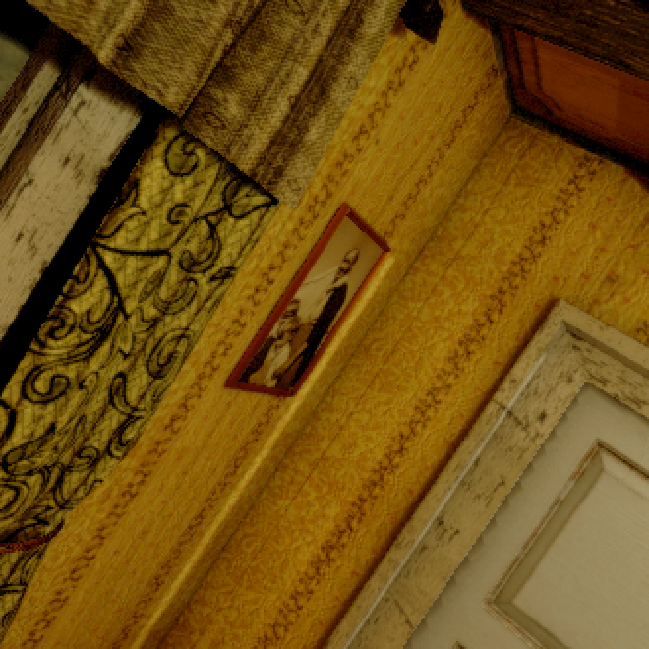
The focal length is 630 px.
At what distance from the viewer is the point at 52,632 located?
6.17 feet

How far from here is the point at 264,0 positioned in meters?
1.00

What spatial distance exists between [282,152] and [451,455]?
1457 mm

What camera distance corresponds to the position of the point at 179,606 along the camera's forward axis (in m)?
2.55

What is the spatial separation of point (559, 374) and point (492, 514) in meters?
0.54

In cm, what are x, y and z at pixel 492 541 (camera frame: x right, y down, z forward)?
(60, 77, 222)

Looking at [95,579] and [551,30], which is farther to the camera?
[95,579]

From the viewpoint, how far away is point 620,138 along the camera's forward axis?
7.00 feet

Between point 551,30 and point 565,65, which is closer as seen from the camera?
point 551,30

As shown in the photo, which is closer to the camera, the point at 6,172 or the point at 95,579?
the point at 6,172

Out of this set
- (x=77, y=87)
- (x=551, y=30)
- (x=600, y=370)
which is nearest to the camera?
(x=77, y=87)

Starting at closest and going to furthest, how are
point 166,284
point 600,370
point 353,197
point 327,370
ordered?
point 166,284, point 353,197, point 600,370, point 327,370

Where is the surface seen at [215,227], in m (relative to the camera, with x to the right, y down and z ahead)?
(-0.22, -0.20, 1.27)

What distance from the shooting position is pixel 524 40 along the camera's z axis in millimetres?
1934

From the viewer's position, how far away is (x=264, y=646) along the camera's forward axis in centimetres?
243

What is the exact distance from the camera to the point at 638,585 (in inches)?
79.8

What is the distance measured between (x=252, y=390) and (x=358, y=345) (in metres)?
0.66

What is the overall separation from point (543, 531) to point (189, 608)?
1.44 m

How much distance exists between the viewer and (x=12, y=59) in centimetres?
100

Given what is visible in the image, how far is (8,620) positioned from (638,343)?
1.96 meters

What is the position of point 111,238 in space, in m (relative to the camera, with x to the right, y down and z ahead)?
(-0.37, -0.15, 1.09)

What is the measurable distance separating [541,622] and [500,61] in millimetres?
1899

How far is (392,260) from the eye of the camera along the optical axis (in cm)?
231
